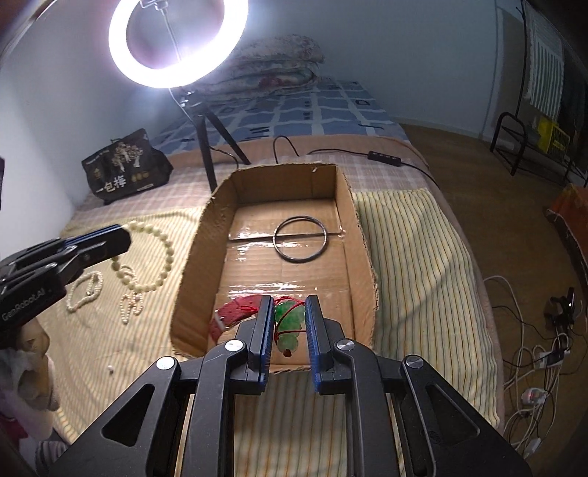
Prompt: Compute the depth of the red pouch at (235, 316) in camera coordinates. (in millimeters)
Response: 172 mm

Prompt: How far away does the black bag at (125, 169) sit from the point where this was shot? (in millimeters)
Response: 410 mm

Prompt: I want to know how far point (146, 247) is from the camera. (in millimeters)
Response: 327 mm

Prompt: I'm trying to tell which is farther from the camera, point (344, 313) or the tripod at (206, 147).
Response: the tripod at (206, 147)

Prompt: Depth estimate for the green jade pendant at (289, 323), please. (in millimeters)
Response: 119 mm

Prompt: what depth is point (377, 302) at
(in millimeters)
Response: 165 mm

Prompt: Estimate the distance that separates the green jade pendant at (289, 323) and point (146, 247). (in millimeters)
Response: 319 mm

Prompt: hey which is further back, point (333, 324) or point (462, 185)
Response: point (462, 185)

